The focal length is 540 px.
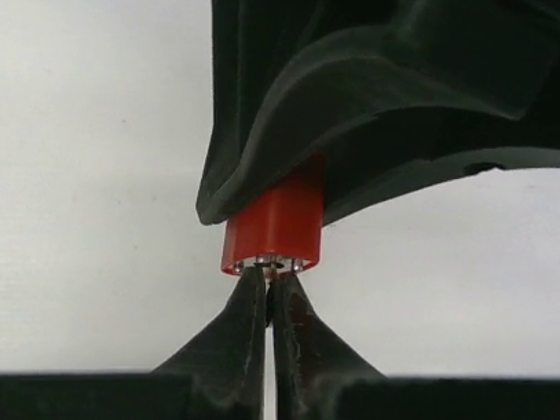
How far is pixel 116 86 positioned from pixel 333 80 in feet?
1.05

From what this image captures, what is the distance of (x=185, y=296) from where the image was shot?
340 millimetres

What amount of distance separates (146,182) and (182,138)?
0.04 meters

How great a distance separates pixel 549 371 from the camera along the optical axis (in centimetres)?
45.3

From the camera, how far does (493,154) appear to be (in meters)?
0.11

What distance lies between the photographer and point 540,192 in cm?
53.5

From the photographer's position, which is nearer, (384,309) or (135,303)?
(135,303)

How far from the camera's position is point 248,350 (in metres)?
0.09

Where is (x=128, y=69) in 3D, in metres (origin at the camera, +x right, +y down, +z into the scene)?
(-0.108, -0.099, 0.382)

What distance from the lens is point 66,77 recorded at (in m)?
0.36

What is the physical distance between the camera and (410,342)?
401mm

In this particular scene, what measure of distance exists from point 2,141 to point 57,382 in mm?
334

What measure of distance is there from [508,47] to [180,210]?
0.31m

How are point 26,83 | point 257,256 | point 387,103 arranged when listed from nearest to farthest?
point 387,103
point 257,256
point 26,83

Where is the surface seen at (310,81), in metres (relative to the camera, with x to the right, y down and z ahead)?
(0.005, -0.021, 0.089)

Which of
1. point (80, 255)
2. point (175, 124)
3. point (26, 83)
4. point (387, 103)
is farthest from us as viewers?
point (175, 124)

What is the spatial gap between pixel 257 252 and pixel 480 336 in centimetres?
35.2

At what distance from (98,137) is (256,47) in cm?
25.4

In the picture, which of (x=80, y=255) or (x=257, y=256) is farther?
(x=80, y=255)

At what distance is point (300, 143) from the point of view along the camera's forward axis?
0.11 meters

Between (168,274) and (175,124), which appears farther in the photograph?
(175,124)

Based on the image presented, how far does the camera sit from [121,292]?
323 millimetres

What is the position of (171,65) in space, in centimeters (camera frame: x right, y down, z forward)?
(-8.1, -10.7, 39.9)
